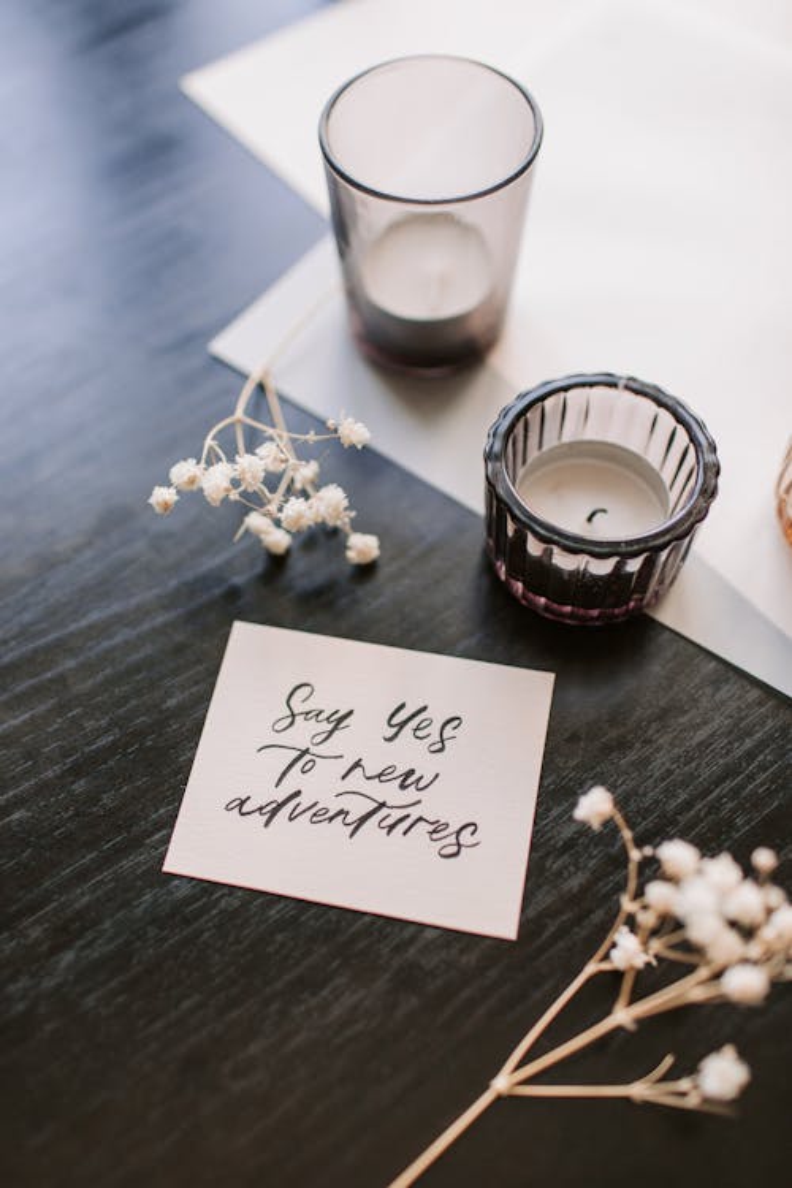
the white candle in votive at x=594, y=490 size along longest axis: 0.038 metres.
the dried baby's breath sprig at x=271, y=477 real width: 0.052 metres.
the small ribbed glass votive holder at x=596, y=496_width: 0.062 metres.
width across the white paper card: 0.084 metres.
